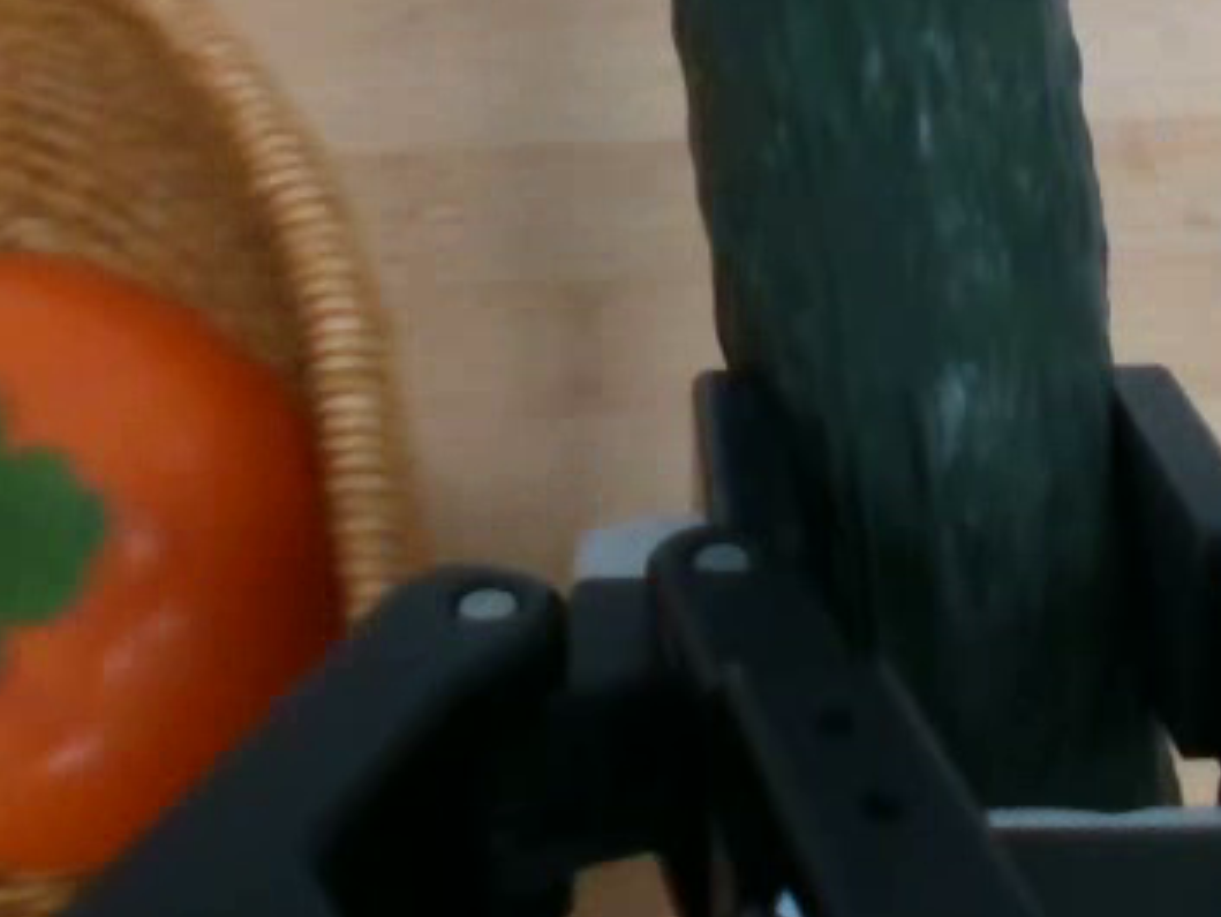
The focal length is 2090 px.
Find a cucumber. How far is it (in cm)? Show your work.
Location: (887, 115)
Edge pixels: (694, 153), (1081, 95)
Size in the image = √((1081 - 694)² + (153 - 95)²) = 391 px
Actual size ≈ 3.4 cm
Distance from the camera = focal length · actual size / size in the image = 2090 · 3.4 / 391 = 18.2 cm
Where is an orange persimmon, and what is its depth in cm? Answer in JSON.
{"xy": [19, 548], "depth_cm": 27.8}
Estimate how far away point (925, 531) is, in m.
0.169
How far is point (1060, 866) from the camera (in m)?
0.115
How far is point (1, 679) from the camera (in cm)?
27.5
